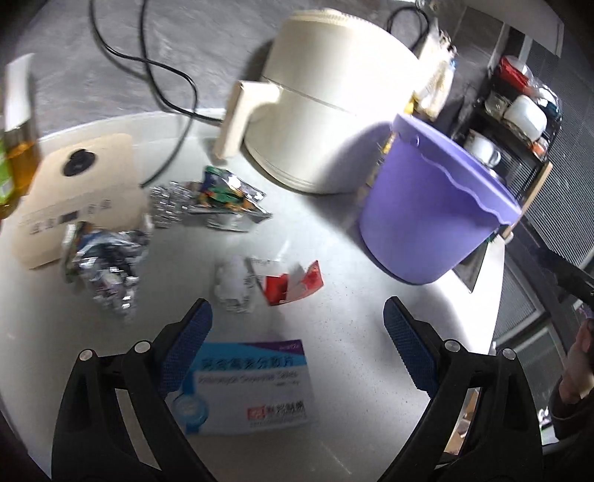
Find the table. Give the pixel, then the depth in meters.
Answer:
(353, 370), 0.169 meters

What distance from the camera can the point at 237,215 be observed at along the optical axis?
0.212m

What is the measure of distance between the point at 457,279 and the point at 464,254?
14.1 centimetres

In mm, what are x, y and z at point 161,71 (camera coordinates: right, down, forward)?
(-213, -263, 239)

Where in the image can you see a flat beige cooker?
(70, 193)

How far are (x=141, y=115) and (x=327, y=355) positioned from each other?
16.72 inches

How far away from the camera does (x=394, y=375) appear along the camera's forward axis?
174 millimetres

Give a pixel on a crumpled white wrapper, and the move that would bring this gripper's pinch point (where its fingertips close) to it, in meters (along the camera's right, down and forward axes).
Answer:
(233, 281), offset (-0.049, -0.001, 0.042)

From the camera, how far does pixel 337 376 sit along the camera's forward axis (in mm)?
162

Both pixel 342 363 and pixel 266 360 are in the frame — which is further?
pixel 342 363

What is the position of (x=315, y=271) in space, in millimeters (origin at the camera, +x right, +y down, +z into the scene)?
(17, 29, 202)

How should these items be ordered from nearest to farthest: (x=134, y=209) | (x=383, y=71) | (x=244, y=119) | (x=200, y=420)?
(x=200, y=420) < (x=134, y=209) < (x=383, y=71) < (x=244, y=119)

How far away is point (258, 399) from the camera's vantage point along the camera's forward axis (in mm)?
114

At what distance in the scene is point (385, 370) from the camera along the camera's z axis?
17.6 cm

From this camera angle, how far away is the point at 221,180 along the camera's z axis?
205 mm

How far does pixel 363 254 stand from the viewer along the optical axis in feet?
0.924

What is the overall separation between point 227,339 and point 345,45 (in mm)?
310

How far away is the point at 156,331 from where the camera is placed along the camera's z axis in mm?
140

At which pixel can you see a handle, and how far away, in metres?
(240, 117), 0.257 metres

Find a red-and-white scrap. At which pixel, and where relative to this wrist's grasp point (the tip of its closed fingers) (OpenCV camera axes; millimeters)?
(293,285), offset (-3, 10, 81)

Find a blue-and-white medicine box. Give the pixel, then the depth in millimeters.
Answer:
(252, 386), 119 millimeters

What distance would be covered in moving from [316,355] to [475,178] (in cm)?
20.0
